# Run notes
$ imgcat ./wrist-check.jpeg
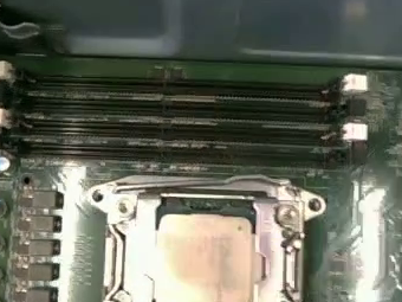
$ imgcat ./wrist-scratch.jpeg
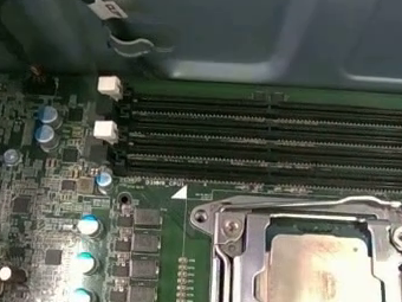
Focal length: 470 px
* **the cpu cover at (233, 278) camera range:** 7.1 inches
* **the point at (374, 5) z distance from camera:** 6.7 inches
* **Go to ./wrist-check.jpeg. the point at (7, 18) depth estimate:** 7.5 inches
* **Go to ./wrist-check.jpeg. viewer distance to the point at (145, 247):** 7.6 inches
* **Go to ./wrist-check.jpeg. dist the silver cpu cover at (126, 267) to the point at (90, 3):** 4.1 inches
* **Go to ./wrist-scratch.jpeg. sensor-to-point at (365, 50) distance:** 7.7 inches
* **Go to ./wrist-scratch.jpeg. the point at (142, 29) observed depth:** 7.6 inches
